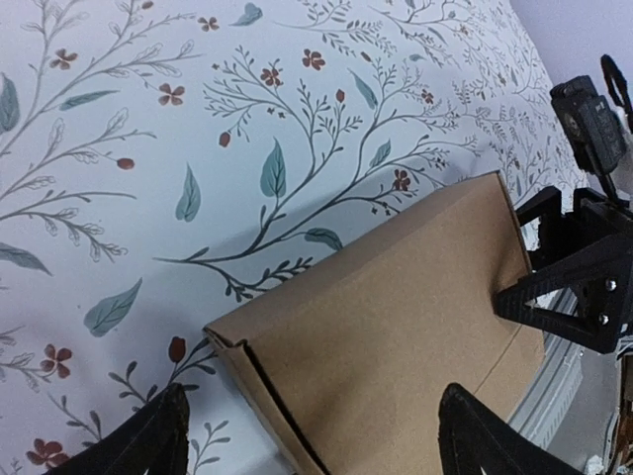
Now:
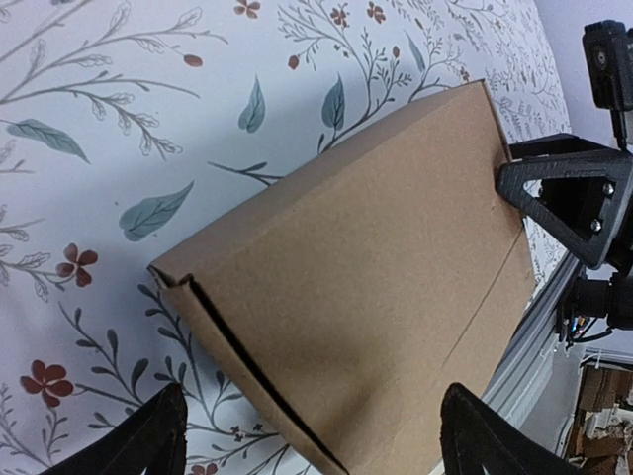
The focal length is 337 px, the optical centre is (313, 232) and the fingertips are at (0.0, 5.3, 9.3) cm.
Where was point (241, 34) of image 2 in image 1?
[169, 124]
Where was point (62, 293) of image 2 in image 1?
[49, 384]
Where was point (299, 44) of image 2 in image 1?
[228, 118]
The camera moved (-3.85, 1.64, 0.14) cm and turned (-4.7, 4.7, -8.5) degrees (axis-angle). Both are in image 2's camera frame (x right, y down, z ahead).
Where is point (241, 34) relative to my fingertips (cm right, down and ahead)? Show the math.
Same point in image 1: (169, 124)
Lens distortion: significant, but it mostly cancels in the depth
With the camera's turn undone = (169, 124) rotated by (4.7, -4.7, 8.5) degrees = (151, 64)
Shift in x = 151 - 241 = -90 px
Pixels from centre = 151 - 313 = -162 px
Depth = (focal length * move right - pixels from centre * move ahead) / shift = (337 * (-3.85) - (-162) * 0.14) / (-90) = (-1297.45 - (-22.68)) / (-90) = -1274.77 / (-90) = 14.2 cm
Right of the camera ~ -3.5 cm
Down from the camera ~ -9.6 cm
Offset = (right, down, depth) - fingertips = (-3.5, -9.6, 14.2) - (0.0, 5.3, 9.3) = (-3.5, -14.9, 4.9) cm
If I closed now, would that point be between the fingertips? no
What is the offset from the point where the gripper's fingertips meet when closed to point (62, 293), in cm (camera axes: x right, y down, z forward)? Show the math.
Same point in image 1: (49, 384)
Lens distortion: too large to triangulate
Estimated depth ~ 9.3 cm
Right of the camera ~ -8.7 cm
Down from the camera ~ 2.1 cm
Offset = (right, down, depth) - fingertips = (-8.7, 2.1, 9.3) - (0.0, 5.3, 9.3) = (-8.7, -3.2, 0.0) cm
If I closed now, would that point be between the fingertips? no
